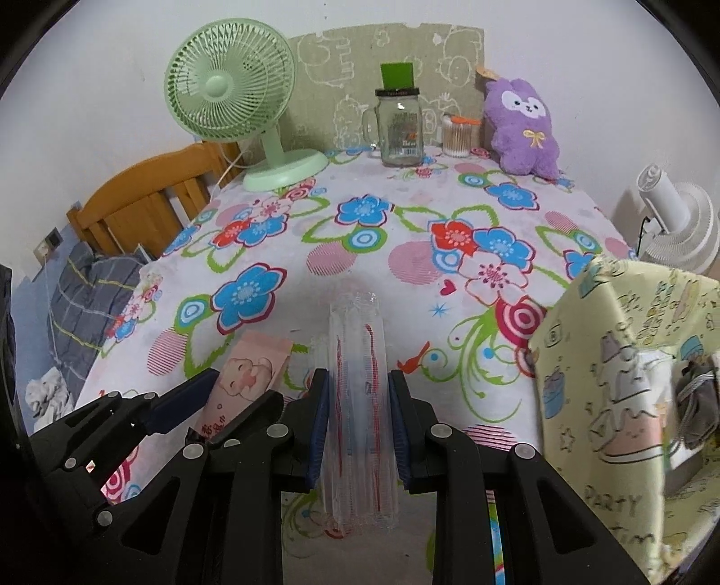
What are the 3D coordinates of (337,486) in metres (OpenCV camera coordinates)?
(-0.008, 0.070, 0.093)

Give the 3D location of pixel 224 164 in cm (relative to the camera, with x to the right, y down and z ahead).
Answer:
(-31.6, -34.0, 53.7)

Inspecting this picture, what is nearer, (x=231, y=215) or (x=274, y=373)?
(x=274, y=373)

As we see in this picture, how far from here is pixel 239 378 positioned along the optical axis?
5.58 inches

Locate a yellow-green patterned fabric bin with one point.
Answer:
[630, 396]

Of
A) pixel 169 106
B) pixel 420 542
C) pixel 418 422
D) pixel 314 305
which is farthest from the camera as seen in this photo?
pixel 169 106

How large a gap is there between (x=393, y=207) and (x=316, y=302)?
173 mm

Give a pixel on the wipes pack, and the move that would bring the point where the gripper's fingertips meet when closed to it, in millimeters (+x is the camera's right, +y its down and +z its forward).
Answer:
(245, 374), offset (-64, 0, 14)

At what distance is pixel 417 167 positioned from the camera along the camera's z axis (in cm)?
42.1

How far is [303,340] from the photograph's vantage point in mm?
218

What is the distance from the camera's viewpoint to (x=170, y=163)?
529mm

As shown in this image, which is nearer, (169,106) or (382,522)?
(382,522)

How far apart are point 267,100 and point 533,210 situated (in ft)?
1.318

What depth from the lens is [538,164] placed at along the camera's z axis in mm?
355

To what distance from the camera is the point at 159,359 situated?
0.225 metres

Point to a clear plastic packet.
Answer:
[360, 405]

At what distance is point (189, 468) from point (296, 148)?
0.642 metres

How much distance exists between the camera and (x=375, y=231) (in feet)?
0.997

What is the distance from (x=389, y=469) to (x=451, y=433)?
0.035m

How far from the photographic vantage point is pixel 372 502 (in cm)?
9.0
